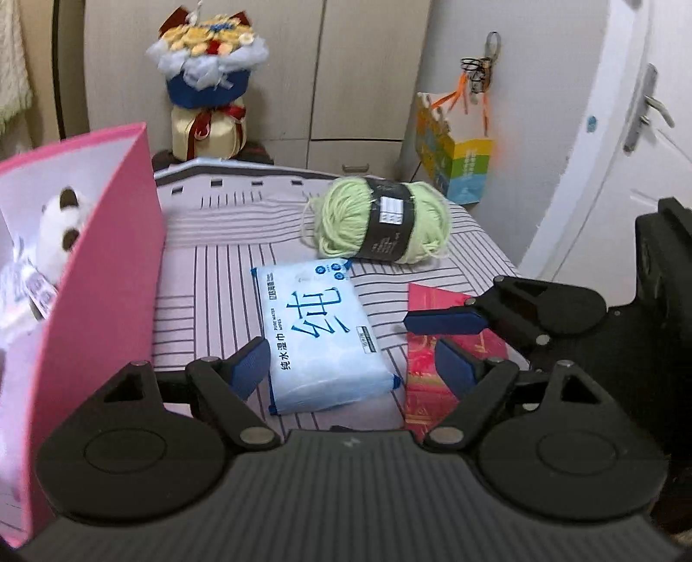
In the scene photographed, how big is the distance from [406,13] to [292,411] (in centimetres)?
107.5

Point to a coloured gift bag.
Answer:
(459, 160)

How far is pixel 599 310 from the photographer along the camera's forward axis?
0.431 feet

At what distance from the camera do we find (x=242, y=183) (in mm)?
388

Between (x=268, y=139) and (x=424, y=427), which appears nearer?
(x=424, y=427)

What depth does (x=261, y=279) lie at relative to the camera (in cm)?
24.0

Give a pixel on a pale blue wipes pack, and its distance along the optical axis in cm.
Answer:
(320, 337), 20.9 cm

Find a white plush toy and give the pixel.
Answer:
(56, 234)

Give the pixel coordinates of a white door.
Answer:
[627, 151]

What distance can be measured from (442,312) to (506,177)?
0.60 meters

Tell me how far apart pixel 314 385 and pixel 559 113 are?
0.64m

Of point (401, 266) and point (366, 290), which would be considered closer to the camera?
point (366, 290)

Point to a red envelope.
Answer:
(426, 303)

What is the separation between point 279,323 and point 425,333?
9.9 cm

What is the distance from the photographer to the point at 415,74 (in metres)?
0.93

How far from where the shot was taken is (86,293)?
100 mm

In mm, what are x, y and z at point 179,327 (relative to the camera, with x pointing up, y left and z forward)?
(-45, 124, 212)

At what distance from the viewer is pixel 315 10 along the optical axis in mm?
696

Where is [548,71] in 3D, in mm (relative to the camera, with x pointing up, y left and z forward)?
(400, -407, 476)

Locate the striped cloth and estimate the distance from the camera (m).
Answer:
(208, 294), 0.241 m

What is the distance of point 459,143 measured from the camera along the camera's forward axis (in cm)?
62.3

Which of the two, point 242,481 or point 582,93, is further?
point 582,93

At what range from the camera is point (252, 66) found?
0.58 metres
